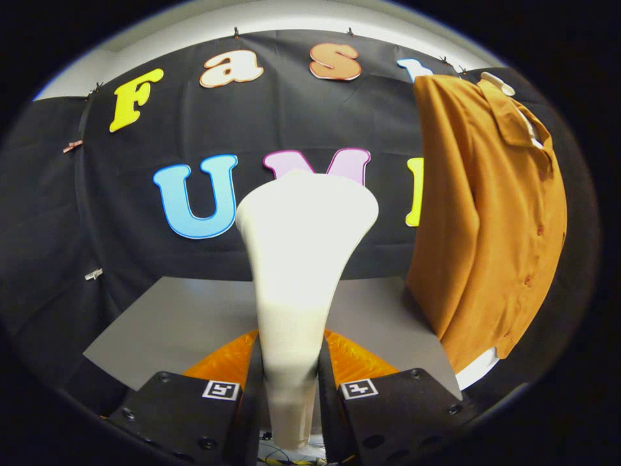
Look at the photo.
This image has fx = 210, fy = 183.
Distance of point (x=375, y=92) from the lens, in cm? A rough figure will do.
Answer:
57 centimeters.
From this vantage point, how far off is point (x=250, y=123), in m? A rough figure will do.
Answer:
0.59 meters.
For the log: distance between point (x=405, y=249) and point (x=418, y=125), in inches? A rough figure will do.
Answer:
22 inches.
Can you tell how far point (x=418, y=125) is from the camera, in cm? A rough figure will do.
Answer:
62 centimeters.
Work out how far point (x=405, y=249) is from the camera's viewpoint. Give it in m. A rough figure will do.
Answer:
0.76 meters.
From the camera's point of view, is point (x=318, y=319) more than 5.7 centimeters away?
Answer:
Yes.
